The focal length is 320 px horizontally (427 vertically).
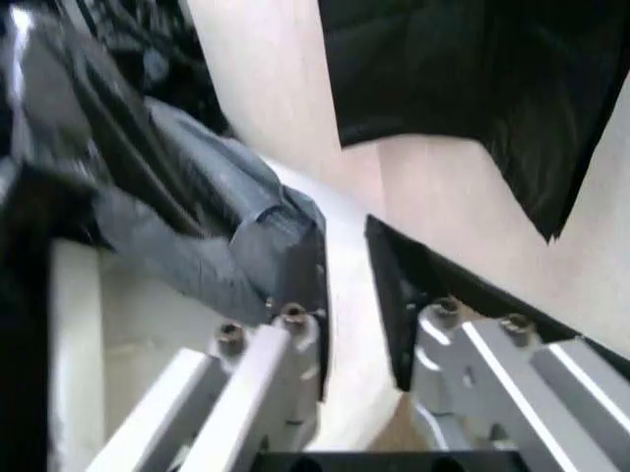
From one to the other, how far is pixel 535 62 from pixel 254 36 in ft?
1.488

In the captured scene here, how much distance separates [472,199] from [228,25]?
1.621 ft

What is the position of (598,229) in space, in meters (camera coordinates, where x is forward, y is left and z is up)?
(0.309, -0.280, 0.008)

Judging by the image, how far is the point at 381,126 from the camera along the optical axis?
0.405 meters

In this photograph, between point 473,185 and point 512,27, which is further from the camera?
point 473,185

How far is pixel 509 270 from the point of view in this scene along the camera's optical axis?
1.351 feet

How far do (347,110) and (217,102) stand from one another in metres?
0.499

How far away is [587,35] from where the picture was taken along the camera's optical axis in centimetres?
20.7

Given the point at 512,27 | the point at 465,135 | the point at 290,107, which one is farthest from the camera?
the point at 290,107

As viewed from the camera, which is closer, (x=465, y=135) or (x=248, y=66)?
(x=465, y=135)

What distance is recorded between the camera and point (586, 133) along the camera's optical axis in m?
0.222

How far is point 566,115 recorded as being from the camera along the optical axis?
0.234m

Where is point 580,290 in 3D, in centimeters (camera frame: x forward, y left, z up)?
(34.9, -29.6, -4.1)

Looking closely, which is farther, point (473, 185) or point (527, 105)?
point (473, 185)

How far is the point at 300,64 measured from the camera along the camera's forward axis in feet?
1.698

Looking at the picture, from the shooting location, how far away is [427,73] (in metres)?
0.355

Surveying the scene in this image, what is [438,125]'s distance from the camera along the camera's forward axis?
1.255 feet

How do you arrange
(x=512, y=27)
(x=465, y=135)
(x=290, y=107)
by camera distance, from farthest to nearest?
(x=290, y=107), (x=465, y=135), (x=512, y=27)

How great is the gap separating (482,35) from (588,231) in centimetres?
18.1

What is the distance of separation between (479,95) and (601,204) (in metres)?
0.135

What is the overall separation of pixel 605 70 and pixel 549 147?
6.0 cm

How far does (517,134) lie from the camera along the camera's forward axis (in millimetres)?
292

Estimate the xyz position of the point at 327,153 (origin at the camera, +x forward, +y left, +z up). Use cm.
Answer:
(59.2, -2.9, 12.0)
